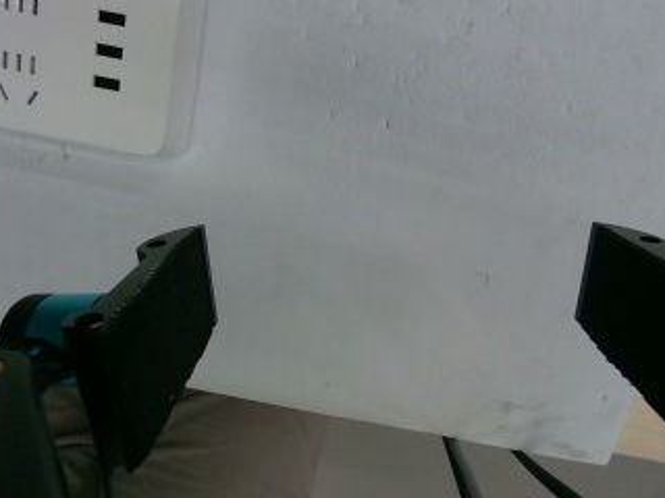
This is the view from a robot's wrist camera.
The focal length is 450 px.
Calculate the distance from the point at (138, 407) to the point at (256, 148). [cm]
approx. 18.1 cm

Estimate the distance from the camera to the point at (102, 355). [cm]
approx. 6.6 cm

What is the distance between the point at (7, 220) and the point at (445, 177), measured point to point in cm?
approx. 24.1 cm

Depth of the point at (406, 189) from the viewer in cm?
approx. 23.6 cm

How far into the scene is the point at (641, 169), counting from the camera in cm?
approx. 22.4 cm

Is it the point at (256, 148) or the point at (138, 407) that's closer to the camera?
the point at (138, 407)

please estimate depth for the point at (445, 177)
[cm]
approx. 23.3 cm

